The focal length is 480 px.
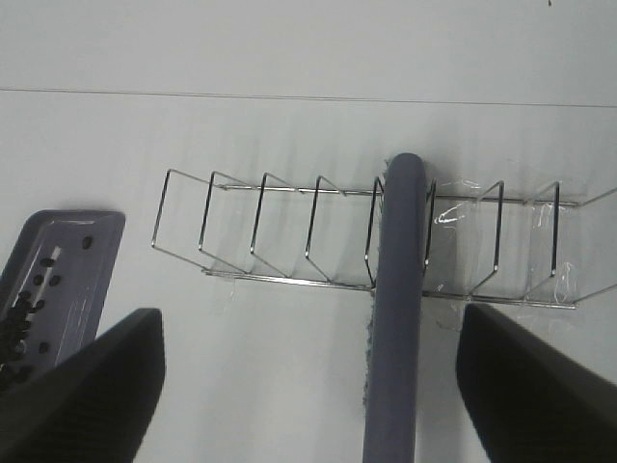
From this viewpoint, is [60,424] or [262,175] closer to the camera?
[60,424]

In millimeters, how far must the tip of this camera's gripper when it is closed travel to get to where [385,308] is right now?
177

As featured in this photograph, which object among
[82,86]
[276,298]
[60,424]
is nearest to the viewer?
[60,424]

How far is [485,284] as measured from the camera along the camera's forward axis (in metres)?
0.386

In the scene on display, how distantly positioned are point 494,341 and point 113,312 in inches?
16.21

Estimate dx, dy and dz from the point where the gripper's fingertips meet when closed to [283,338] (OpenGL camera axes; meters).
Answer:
(-0.021, -0.073, -0.288)

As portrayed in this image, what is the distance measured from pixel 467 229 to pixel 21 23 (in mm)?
526

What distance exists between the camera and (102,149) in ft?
1.596

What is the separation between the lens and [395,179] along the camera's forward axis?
328 millimetres

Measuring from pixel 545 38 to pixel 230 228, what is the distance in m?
0.322

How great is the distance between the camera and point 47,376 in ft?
0.275

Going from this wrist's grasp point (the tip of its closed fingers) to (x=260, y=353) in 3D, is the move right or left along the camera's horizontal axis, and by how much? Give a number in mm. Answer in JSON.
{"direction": "left", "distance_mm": 41}

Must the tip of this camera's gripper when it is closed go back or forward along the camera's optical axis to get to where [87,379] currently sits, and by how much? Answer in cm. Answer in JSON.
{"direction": "back", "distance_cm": 3.7}

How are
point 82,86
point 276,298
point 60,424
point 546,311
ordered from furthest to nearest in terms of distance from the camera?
point 82,86 → point 276,298 → point 546,311 → point 60,424

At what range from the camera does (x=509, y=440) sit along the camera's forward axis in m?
0.096

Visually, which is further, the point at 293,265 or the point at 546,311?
the point at 293,265

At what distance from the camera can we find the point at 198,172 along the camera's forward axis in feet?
1.509

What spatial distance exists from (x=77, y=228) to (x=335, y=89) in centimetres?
28.1

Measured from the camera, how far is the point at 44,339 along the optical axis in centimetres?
45.2

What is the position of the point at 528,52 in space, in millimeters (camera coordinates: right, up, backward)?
(191, 141, -422)

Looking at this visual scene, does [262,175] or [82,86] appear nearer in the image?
[262,175]

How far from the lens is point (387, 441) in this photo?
257mm

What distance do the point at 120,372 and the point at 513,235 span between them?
0.357 metres

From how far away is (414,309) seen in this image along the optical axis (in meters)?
0.289

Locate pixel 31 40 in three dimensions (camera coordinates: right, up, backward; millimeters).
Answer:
(-306, 193, -537)

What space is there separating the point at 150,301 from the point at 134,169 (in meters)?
0.131

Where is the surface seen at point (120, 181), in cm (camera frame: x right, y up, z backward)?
(-18.4, 3.2, -47.4)
